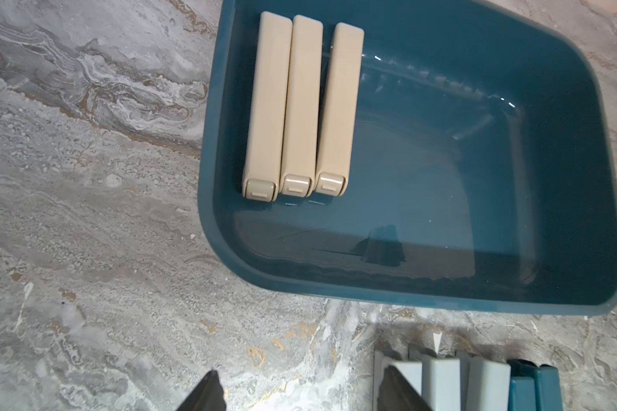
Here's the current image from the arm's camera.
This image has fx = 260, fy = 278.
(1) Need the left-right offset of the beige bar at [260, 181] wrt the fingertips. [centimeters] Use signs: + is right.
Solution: -3.2
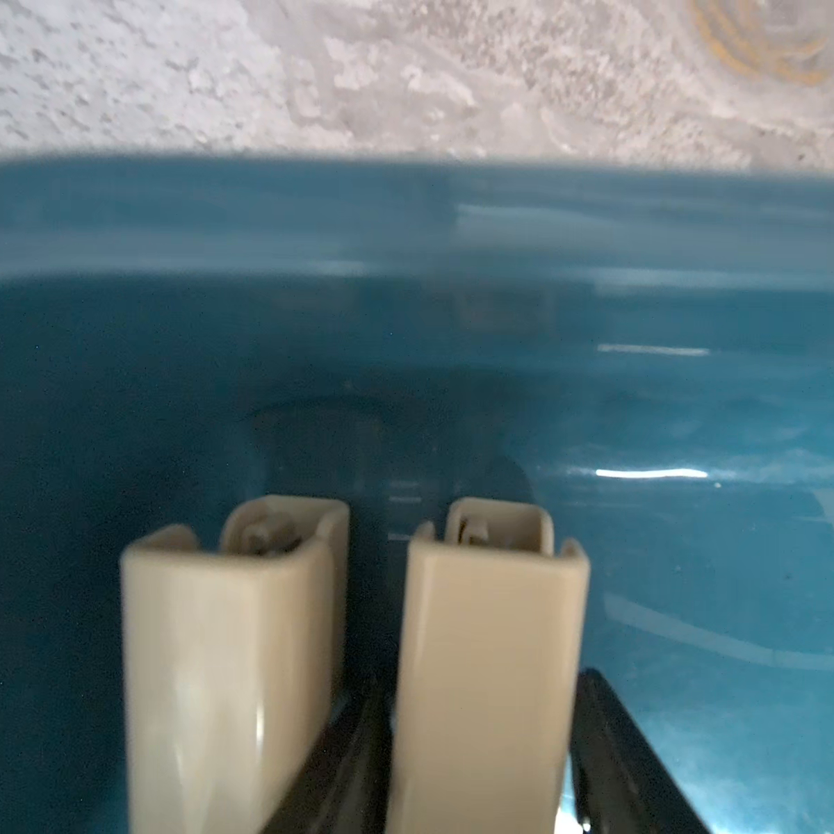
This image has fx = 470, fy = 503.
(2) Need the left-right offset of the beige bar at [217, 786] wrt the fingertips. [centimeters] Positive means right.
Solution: -4.1
